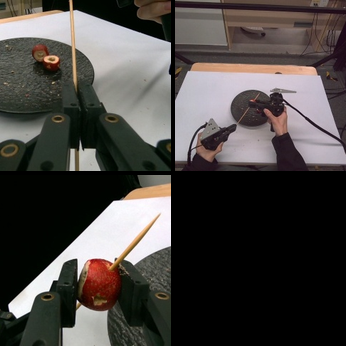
1. How far from pixel [50, 136] is pixel [110, 127]? Measure in inches.
Straight line: 1.0 inches.
2. Pixel [46, 139] is how far from the camera? Measure in inches.
Its depth is about 2.2 inches.
3. I need to know which is nearer the camera, pixel [50, 136] or pixel [13, 49].
Pixel [50, 136] is closer.
4. Is it more than 100 inches from the camera to pixel [25, 10]? Return a boolean.
false
5. Can you tell me whether pixel [110, 75] or pixel [110, 127] is closer to the camera?
Pixel [110, 127], by the look of it.
6. How far off is pixel [49, 71] from whoever took this picture? Measure in inches.
Pixel [49, 71] sits about 10.2 inches away.
